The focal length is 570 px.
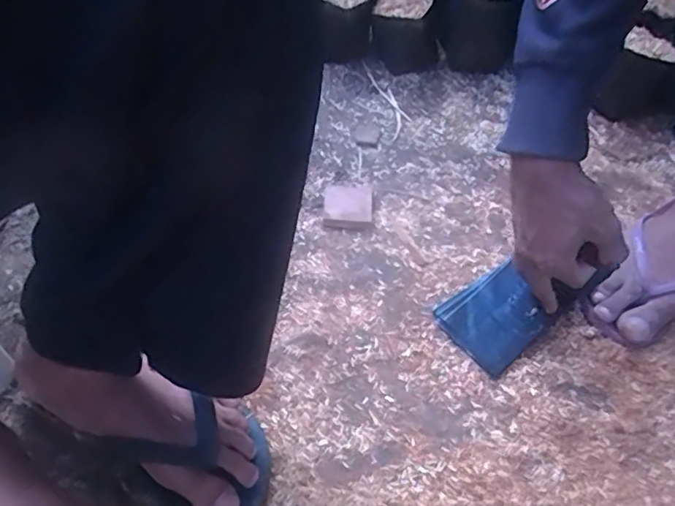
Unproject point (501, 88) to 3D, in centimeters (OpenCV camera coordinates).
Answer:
(24.5, -24.6, 85.3)

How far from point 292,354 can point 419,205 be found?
0.26 m

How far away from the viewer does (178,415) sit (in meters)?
0.47

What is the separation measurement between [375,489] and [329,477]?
40 mm

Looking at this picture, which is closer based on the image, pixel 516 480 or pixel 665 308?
pixel 516 480

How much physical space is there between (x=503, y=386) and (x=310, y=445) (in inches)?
7.54

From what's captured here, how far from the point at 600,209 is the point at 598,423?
201mm

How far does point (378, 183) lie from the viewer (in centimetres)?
72.7

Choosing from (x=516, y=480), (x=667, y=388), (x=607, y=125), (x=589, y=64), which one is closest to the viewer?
(x=589, y=64)

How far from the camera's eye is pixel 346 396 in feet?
1.79

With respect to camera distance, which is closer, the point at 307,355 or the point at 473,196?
the point at 307,355

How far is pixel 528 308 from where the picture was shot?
1.916 ft

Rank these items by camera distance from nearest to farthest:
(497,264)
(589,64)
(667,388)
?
(589,64), (667,388), (497,264)

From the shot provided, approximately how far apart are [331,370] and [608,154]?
0.50m

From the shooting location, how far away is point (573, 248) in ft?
1.50

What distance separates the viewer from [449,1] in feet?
2.84

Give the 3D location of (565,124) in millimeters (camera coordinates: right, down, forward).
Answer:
(181, -102, 453)

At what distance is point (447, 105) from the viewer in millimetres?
832

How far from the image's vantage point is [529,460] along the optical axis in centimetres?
50.2

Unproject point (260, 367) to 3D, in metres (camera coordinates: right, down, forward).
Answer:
(-0.058, 0.086, 0.427)

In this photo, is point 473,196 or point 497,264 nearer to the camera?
point 497,264

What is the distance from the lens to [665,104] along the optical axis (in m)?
0.78

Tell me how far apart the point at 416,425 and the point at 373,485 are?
2.76 inches
